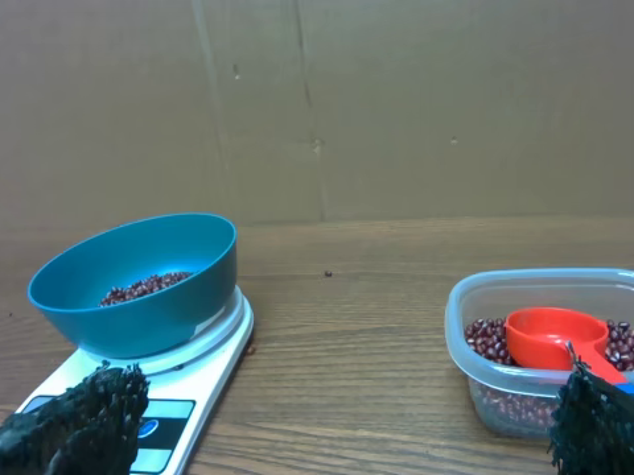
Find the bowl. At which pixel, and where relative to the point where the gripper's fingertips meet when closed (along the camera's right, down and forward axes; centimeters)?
[135, 285], offset (-18.9, 1.4, 35.2)

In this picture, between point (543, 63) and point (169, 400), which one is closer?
point (169, 400)

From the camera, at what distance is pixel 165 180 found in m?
0.69

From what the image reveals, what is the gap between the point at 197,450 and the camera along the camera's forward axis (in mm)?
312

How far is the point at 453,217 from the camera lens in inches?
23.63

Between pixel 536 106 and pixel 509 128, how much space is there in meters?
0.04

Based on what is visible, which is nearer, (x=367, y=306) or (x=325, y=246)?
(x=367, y=306)

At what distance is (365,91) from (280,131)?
0.434 feet

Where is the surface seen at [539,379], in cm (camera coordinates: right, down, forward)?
(12.3, 7.9, 22.6)

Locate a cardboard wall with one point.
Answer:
[466,107]

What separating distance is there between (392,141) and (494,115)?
0.444 feet

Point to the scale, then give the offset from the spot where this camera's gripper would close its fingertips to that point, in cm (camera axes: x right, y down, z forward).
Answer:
(194, 363), offset (-10.8, 6.9, 26.8)

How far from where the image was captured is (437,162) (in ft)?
1.88

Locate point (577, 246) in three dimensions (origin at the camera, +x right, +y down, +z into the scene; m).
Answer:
(0.310, 0.010, 0.480)

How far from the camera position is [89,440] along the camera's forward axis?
80 millimetres

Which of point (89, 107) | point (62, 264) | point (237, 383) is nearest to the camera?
point (237, 383)

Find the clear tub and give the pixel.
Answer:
[518, 408]

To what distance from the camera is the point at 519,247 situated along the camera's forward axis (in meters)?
0.50

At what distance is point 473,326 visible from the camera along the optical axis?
1.046 feet

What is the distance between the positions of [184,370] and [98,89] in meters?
0.49

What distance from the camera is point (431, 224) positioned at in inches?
23.16
